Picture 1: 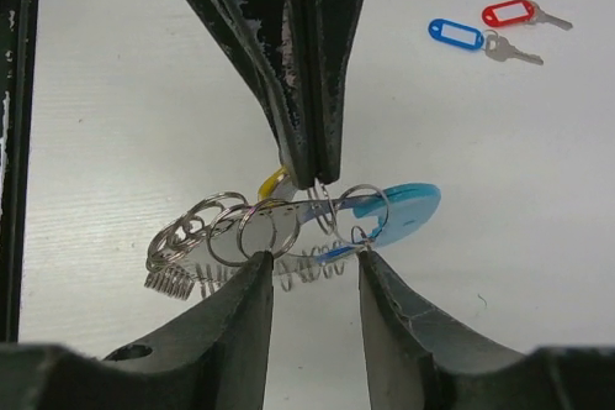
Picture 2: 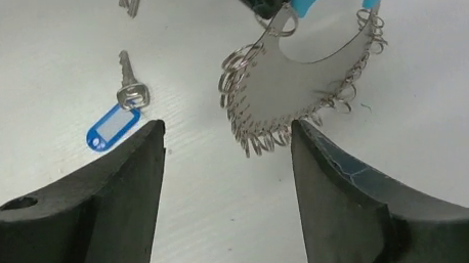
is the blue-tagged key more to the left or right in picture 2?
left

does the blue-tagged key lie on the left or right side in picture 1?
right

